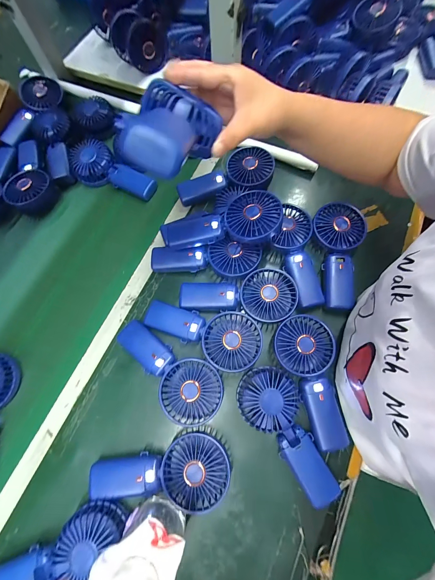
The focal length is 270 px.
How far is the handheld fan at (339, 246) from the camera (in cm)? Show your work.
Edge pixels: (340, 202), (340, 310)
Actual size ~ 18.5 cm
Size in the image = 310 - 202 = 108 px
Distance = focal length * actual size / size in the image = 270 * 18.5 / 108 = 46.2 cm
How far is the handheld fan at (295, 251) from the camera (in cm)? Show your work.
Edge pixels: (287, 204), (303, 309)
Actual size ~ 17.9 cm
Size in the image = sqrt((303 - 287)**2 + (309 - 204)**2) = 106 px
Distance = focal length * actual size / size in the image = 270 * 17.9 / 106 = 45.6 cm
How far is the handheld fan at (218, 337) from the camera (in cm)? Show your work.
Edge pixels: (143, 323), (262, 339)
Actual size ~ 18.5 cm
Size in the image = sqrt((262 - 143)**2 + (339 - 323)**2) = 120 px
Distance = focal length * actual size / size in the image = 270 * 18.5 / 120 = 41.6 cm
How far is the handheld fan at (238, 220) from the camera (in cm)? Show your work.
Edge pixels: (166, 246), (282, 207)
Actual size ~ 19.5 cm
Size in the image = sqrt((282 - 166)**2 + (246 - 207)**2) = 122 px
Distance = focal length * actual size / size in the image = 270 * 19.5 / 122 = 43.2 cm
